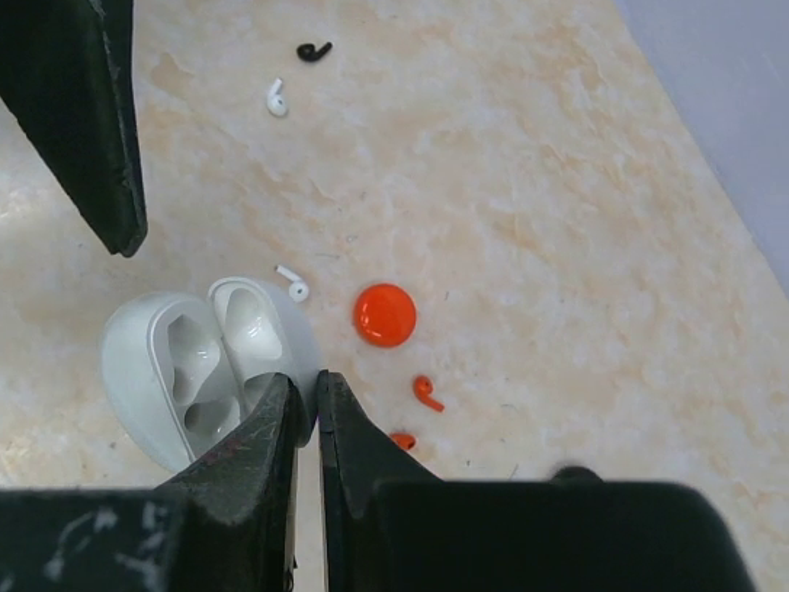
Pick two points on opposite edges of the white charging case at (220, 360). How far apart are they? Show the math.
Real size: about 5.2 cm
Opposite edges: (112, 402), (310, 326)
Size in the image = sqrt((310 - 112)^2 + (402 - 326)^2) = 212 px
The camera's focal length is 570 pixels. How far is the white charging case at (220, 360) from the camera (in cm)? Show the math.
Depth = focal length * real size / size in the image = 570 * 5.2 / 212 = 14.0 cm
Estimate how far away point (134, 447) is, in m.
0.381
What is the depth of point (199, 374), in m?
0.145
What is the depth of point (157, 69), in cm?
43.8
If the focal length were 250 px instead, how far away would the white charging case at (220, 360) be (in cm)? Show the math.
Depth = focal length * real size / size in the image = 250 * 5.2 / 212 = 6.1 cm
